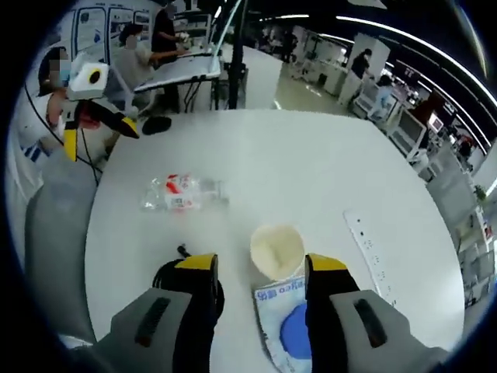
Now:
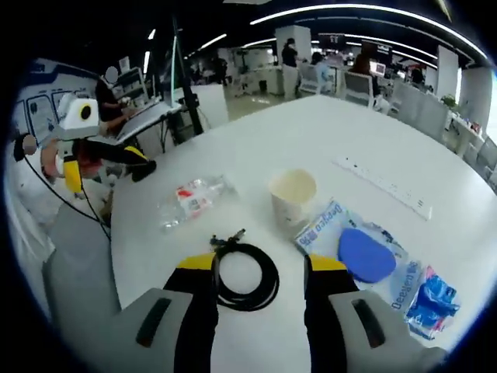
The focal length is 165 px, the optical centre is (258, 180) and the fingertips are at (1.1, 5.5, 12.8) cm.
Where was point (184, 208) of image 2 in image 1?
[166, 202]
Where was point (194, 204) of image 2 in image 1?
[178, 203]
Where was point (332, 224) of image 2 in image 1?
[296, 293]
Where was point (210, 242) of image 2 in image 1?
[178, 249]
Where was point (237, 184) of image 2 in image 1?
[232, 195]
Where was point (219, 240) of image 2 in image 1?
[186, 252]
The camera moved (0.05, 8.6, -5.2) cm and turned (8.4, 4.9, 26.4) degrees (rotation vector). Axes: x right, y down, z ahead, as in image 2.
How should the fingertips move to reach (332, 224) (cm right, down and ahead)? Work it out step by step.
Same point in image 1: (296, 293)
Lens distortion: too large to triangulate
Depth: about 23.8 cm
Right of the camera: about 11.9 cm
Down from the camera: about 7.1 cm
Offset = (right, down, depth) - fingertips = (11.9, 7.1, 23.8) - (1.1, 5.5, 12.8) = (10.8, 1.6, 11.0) cm
Would closing now pinch that exact spot? no
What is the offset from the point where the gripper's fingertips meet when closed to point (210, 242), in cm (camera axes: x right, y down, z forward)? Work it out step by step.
Same point in image 1: (178, 249)
Lens distortion: too large to triangulate
Depth: about 24.7 cm
Right of the camera: about -7.8 cm
Down from the camera: about 10.0 cm
Offset = (right, down, depth) - fingertips = (-7.8, 10.0, 24.7) - (1.1, 5.5, 12.8) = (-8.9, 4.5, 11.9) cm
Would closing now pinch that exact spot? no
